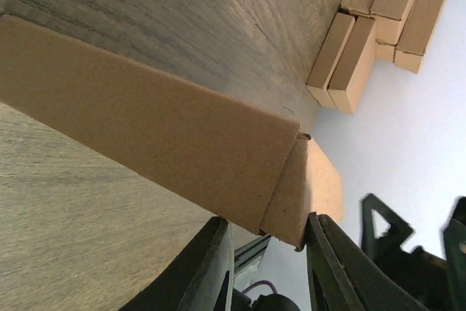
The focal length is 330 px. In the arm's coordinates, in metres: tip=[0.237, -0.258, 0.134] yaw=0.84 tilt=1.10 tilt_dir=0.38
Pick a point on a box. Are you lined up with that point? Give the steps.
Box: pixel (223, 153)
Spot straight below the gripper: (7, 87)
Offset right in the picture ≈ 0.006 m
Offset up in the picture ≈ 0.022 m (measured in the arm's xy plane; from this camera angle, the point appears below the landing spot)
Picture right, in the arm's axes = (cos(yaw), sin(yaw)) = (cos(0.84), sin(0.84)) = (0.667, 0.745)
Picture up, in the arm's axes = (-sin(yaw), cos(yaw)) = (-0.745, 0.667)
Move = offset right * picture right + offset up * picture up = 0.006 * (0.667, 0.745) + 0.022 * (-0.745, 0.667) = (-0.012, 0.019) m
New position = tip + move = (0.237, -0.258) + (-0.012, 0.019) = (0.225, -0.239) m
Distance to move = sqrt((-0.012)^2 + 0.019^2) = 0.022 m
Lined up (within 0.02 m)? 0.022 >= 0.02, so no
